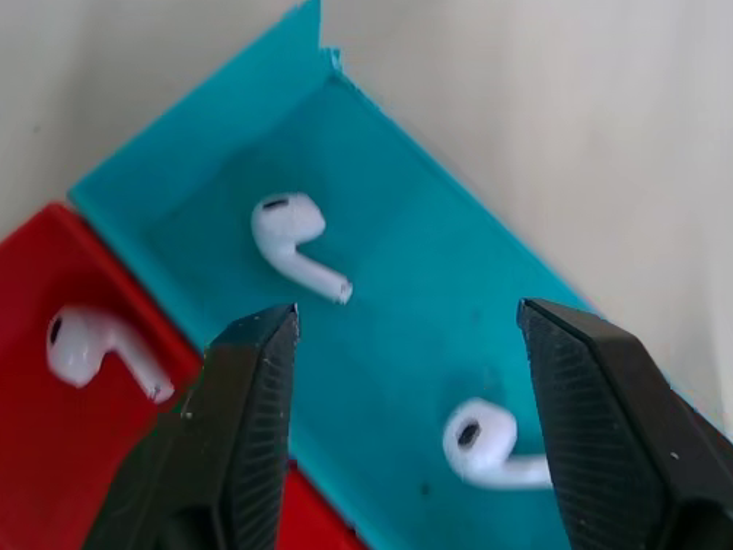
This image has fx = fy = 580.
The longest measurement of the smooth earbud at (480, 436) is around 2.2 cm.
The real-world width of the smooth earbud at (480, 436) is close to 1.5 cm.
The Euclidean distance from the smooth earbud at (480, 436) to the shallow blue plastic tray at (424, 339) measures 3.7 cm.
Between the shallow blue plastic tray and the smooth earbud at (480, 436), the one that lies farther from the camera is the shallow blue plastic tray.
